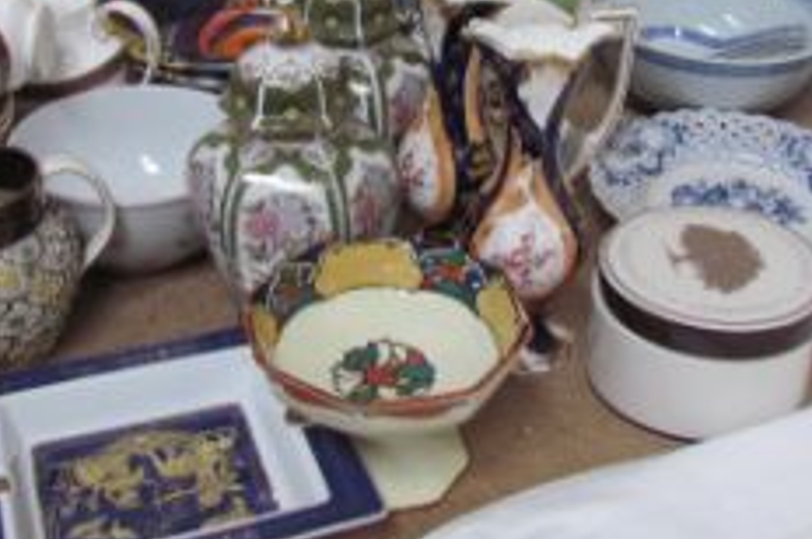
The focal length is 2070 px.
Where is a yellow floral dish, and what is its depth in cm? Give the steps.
Pixel: (390, 355)
Opposite edges: (274, 274), (477, 411)
Apparent size = sqrt((477 - 274)^2 + (411 - 274)^2) = 245 px
Actual size: about 13.4 cm
Depth = focal length * actual size / apparent size = 2070 * 13.4 / 245 = 113.2 cm
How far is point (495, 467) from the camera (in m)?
1.147
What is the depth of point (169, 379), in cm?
116.2
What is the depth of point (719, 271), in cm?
117.2
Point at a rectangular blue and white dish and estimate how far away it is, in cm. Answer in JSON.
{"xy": [131, 474], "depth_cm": 110.7}
